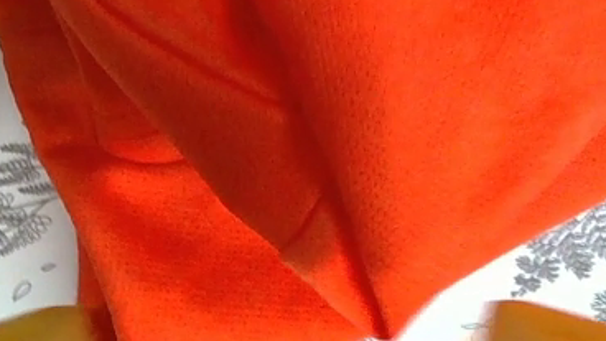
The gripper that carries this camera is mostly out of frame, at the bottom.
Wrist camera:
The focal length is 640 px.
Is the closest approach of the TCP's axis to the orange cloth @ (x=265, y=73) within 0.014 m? No
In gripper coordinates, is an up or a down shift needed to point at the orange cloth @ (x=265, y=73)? Move up.
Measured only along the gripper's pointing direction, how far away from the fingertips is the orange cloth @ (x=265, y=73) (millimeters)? Looks like 26 mm.
